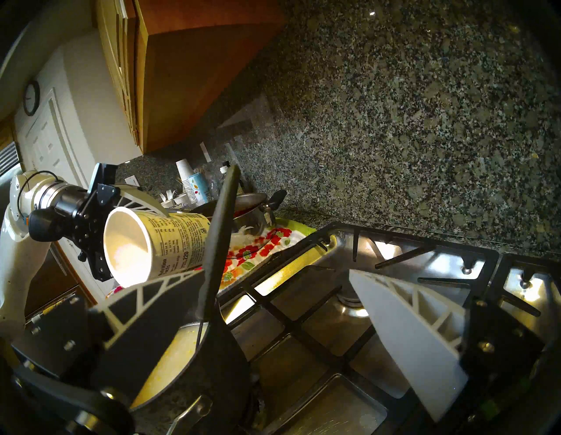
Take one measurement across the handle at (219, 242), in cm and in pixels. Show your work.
True size ~ 1.8 cm
Opposite edges: (205, 241), (229, 244)
Size in pixels = sqrt((229 - 205)**2 + (244 - 241)**2) = 24 px
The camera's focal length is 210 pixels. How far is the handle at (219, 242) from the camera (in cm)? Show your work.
Depth = focal length * true size / size in pixels = 210 * 1.8 / 24 = 15.8 cm
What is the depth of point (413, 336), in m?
0.061
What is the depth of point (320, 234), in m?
0.457
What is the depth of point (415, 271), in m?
0.276
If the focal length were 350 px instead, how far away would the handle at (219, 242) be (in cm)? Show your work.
Depth = focal length * true size / size in pixels = 350 * 1.8 / 24 = 26.2 cm
